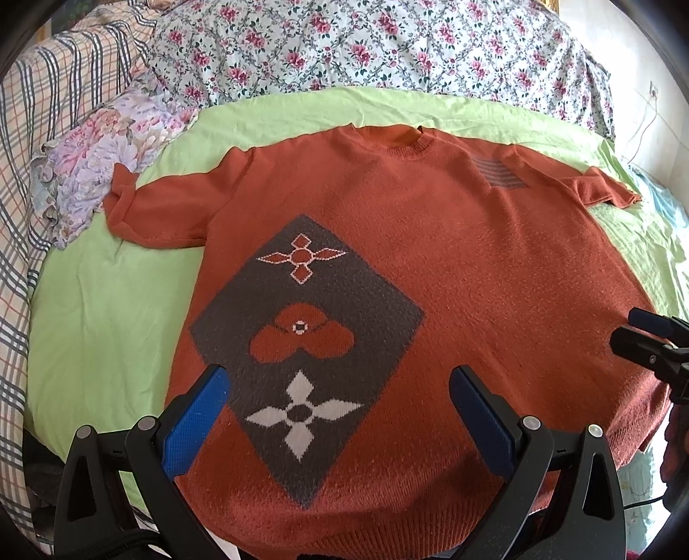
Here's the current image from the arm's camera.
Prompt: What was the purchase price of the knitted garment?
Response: The purchase price of the garment cannot be determined from the photo.

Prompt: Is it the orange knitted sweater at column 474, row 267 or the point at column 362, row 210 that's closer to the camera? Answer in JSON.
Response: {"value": "orange knitted sweater at column 474, row 267"}

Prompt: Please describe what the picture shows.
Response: The picture shows a rust-orange sweater with a dark diamond panel of floral motifs spread on light green fabric, with patterned cloths behind it and black gripper jaws with blue pads in the foreground.

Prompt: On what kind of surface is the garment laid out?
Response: It is laid out on a surface covered with a light green cloth.

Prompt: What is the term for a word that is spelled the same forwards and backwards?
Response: Such a word is called a palindrome.

